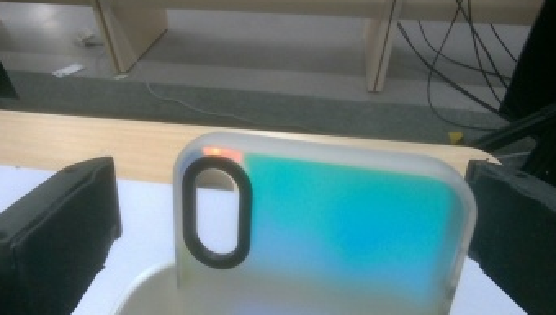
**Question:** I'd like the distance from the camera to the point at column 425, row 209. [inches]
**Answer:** around 3.0 in

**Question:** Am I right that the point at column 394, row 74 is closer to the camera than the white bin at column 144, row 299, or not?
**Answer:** no

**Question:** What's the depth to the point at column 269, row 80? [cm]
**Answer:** around 161.7 cm

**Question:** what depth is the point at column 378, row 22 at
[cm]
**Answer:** around 145.6 cm

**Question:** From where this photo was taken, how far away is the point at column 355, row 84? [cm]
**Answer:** around 159.8 cm

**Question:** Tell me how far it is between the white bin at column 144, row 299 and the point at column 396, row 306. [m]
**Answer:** around 0.075 m

